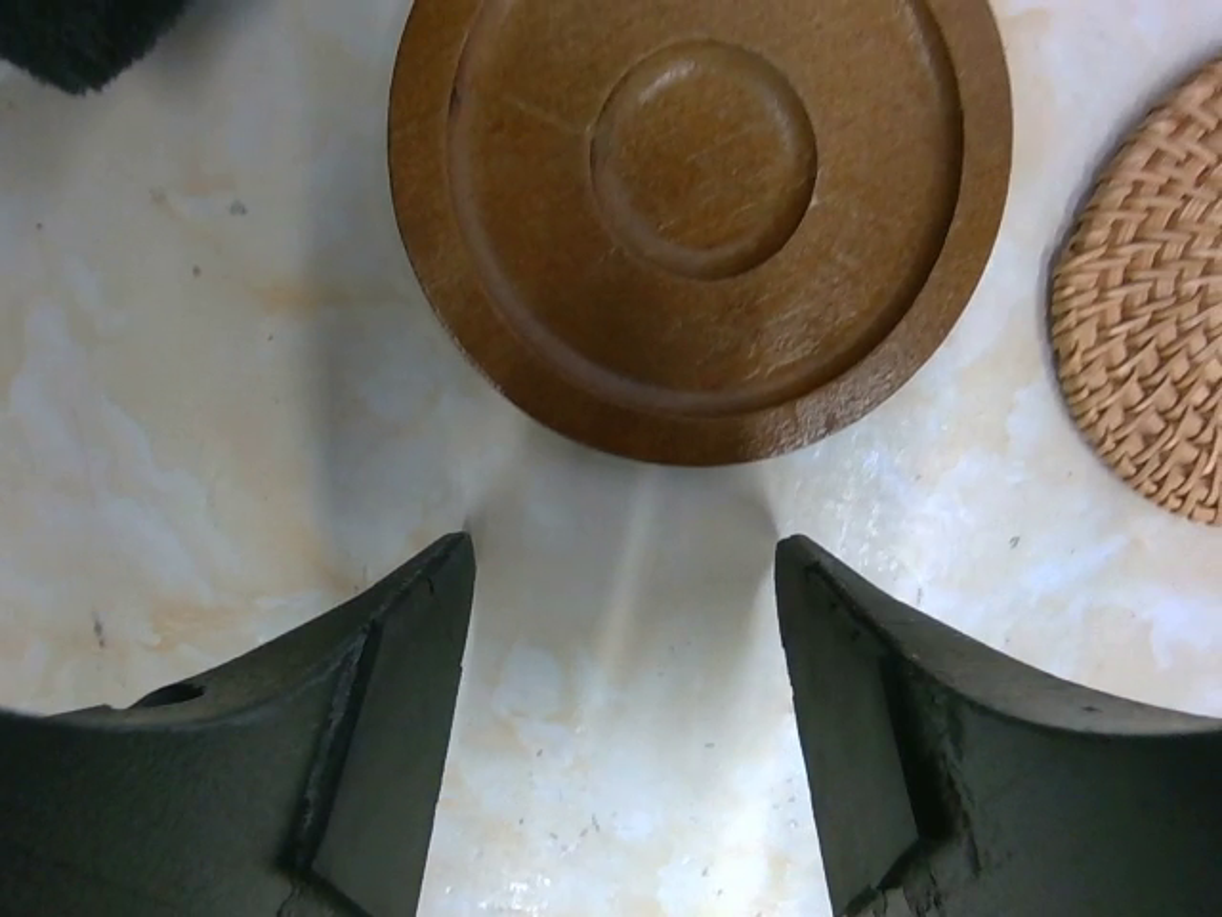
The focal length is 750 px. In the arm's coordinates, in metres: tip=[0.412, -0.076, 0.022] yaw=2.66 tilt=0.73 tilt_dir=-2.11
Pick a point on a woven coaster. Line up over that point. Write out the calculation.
Woven coaster: pixel (1146, 325)
Spot straight below the gripper: (624, 548)
Offset right in the picture ≈ 0.104 m
Offset up in the picture ≈ 0.044 m
Picture right, in the arm's axes = (cos(yaw), sin(yaw)) = (cos(2.66), sin(2.66)) = (-0.886, 0.463)
Picture up, in the arm's axes = (-sin(yaw), cos(yaw)) = (-0.463, -0.886)
Move = offset right × picture right + offset up × picture up = 0.104 × (-0.886, 0.463) + 0.044 × (-0.463, -0.886) = (-0.113, 0.009) m
Target = tip + move = (0.412, -0.076) + (-0.113, 0.009) = (0.299, -0.067) m
Length of the move = √((-0.113)² + 0.009²) = 0.113 m
Lined up before the move (within 0.02 m)? 0.113 ≥ 0.02, so no
